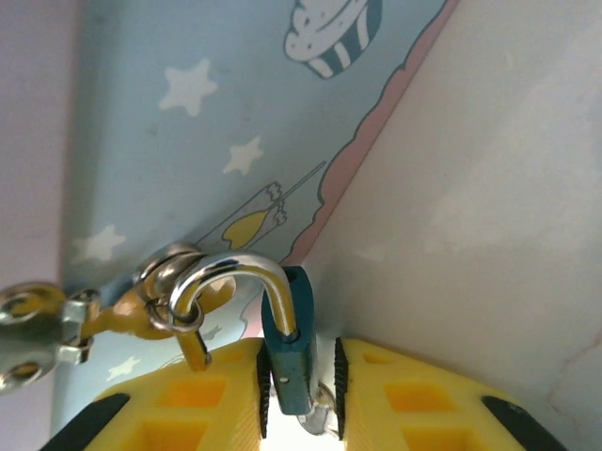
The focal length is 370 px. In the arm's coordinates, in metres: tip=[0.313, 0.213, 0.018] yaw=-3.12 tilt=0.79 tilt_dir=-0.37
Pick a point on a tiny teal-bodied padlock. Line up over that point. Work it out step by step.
Tiny teal-bodied padlock: at (293, 324)
Spot straight below the gripper: (304, 357)
Offset right in the picture ≈ 0.009 m (measured in the arm's xy plane; from this camera angle, the point appears left of the landing spot)
Offset up in the picture ≈ 0.017 m
Picture right, in the arm's axes = (cos(yaw), sin(yaw)) = (cos(-3.12), sin(-3.12)) = (-1.000, -0.022)
Picture up, in the arm's axes = (-sin(yaw), cos(yaw)) = (0.022, -1.000)
Move = offset right × picture right + offset up × picture up = 0.009 × (-1.000, -0.022) + 0.017 × (0.022, -1.000) = (-0.009, -0.017) m
Goal = tip + move = (0.313, 0.213) + (-0.009, -0.017) = (0.304, 0.196) m
Distance to move = √((-0.009)² + (-0.017)²) = 0.019 m
Already lined up (within 0.02 m)? 0.019 < 0.02, so yes
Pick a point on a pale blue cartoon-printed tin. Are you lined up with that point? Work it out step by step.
Pale blue cartoon-printed tin: at (169, 123)
Spot straight below the gripper: (304, 357)
Offset right in the picture ≈ 0.011 m (measured in the arm's xy plane; from this camera angle, the point appears left of the landing spot)
Offset up in the picture ≈ 0.055 m
Picture right, in the arm's axes = (cos(yaw), sin(yaw)) = (cos(-3.12), sin(-3.12)) = (-1.000, -0.022)
Picture up, in the arm's axes = (-sin(yaw), cos(yaw)) = (0.022, -1.000)
Move = offset right × picture right + offset up × picture up = 0.011 × (-1.000, -0.022) + 0.055 × (0.022, -1.000) = (-0.010, -0.055) m
Goal = tip + move = (0.313, 0.213) + (-0.010, -0.055) = (0.303, 0.158) m
Distance to move = √((-0.010)² + (-0.055)²) = 0.056 m
Lined up (within 0.02 m)? 0.056 ≥ 0.02, so no
